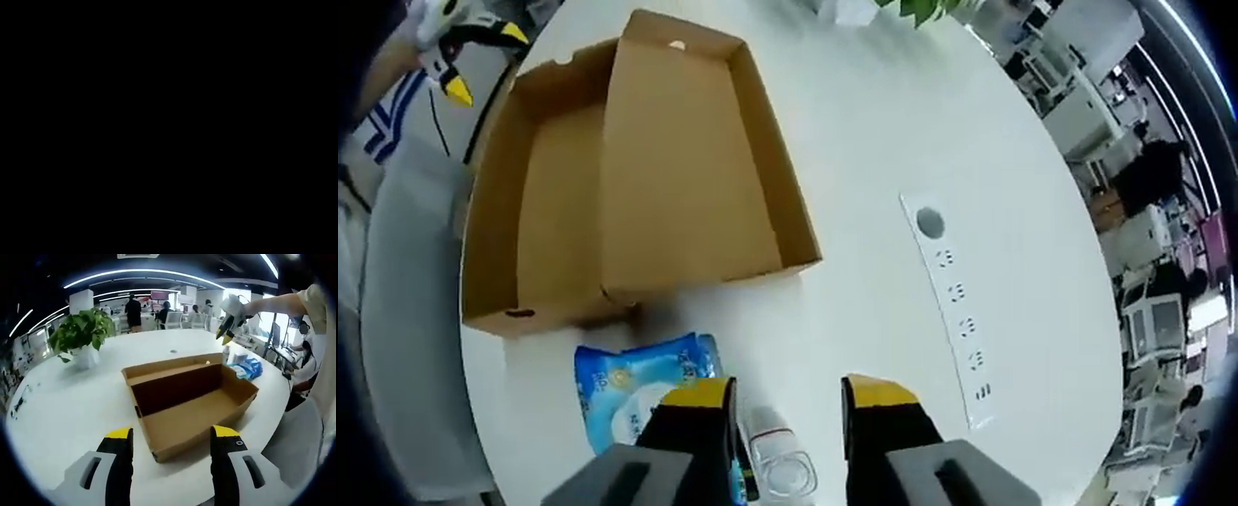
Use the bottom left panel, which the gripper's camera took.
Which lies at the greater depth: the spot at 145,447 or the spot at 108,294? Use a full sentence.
Between the spot at 145,447 and the spot at 108,294, the object deeper in the scene is the spot at 108,294.
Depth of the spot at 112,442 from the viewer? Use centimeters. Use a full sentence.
The camera sees the spot at 112,442 at a depth of 7.4 centimeters.
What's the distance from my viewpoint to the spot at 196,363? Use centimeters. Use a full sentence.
The depth of the spot at 196,363 is 46.9 centimeters.
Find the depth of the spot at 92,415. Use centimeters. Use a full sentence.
The distance from the camera to the spot at 92,415 comes out to 24.7 centimeters.
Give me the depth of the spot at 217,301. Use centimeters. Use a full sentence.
Along the camera's viewing axis, the spot at 217,301 is 425.4 centimeters out.
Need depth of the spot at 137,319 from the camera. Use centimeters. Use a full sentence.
The spot at 137,319 has a depth from the camera of 244.2 centimeters.
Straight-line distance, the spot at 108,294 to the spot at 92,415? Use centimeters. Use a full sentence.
Between the spot at 108,294 and the spot at 92,415, the distance is 683.0 centimeters.
